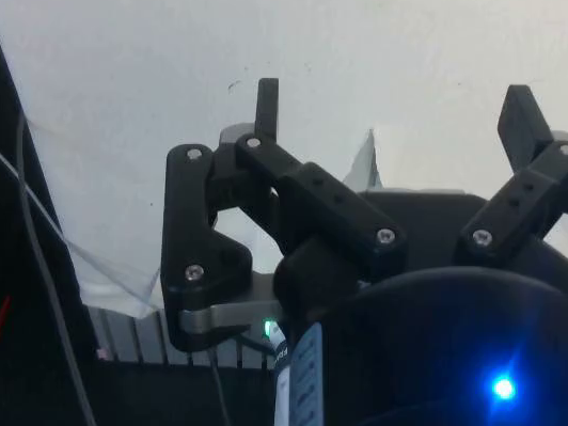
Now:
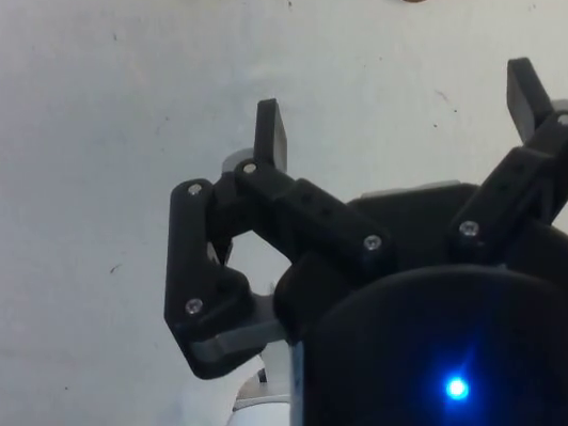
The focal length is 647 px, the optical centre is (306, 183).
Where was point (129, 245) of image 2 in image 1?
[254, 61]
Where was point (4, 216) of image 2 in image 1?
[150, 6]
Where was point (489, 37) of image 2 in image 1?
out of view
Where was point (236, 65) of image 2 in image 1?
out of view
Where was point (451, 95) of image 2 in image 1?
out of view
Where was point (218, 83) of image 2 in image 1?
out of view
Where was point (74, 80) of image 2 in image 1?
out of view
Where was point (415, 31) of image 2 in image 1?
out of view
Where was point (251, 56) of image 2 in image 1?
out of view
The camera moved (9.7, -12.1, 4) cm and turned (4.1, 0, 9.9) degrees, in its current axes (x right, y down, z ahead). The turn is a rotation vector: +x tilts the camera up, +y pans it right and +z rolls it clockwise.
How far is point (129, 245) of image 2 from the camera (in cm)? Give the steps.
In image 1: (254, 61)
Lens distortion: small
Corrected for the turn = (254, 61) rotated by (-4.1, 0, -9.9) degrees = (239, 119)
Disparity in y = 119 - 245 = -126 px
Pixels from centre = 119 - 183 = -64 px
Depth = (focal length × move down - pixels from centre × move ahead) / disparity = (647 × (-12.1) - (-64) × 4) / (-126) = (-7828.7 - (-256)) / (-126) = -7572.7 / (-126) = 60.1 cm
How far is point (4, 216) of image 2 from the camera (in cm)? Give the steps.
In image 1: (150, 6)
Lens distortion: small
Corrected for the turn = (150, 6) rotated by (-4.1, 0, -9.9) degrees = (129, 83)
Disparity in y = 83 - 216 = -133 px
Pixels from centre = 83 - 183 = -100 px
Depth = (focal length × move down - pixels from centre × move ahead) / disparity = (647 × (-12.1) - (-100) × 4) / (-133) = (-7828.7 - (-400)) / (-133) = -7428.7 / (-133) = 55.9 cm
